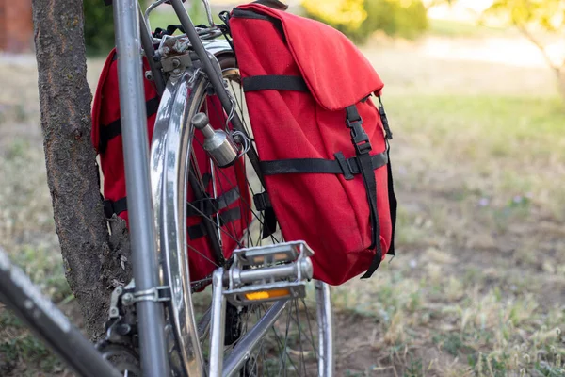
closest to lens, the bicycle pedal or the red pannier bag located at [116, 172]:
the bicycle pedal
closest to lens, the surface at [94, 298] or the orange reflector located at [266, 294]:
the orange reflector located at [266, 294]
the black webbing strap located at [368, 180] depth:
129 cm
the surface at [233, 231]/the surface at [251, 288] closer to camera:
the surface at [251, 288]
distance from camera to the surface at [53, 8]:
125 cm
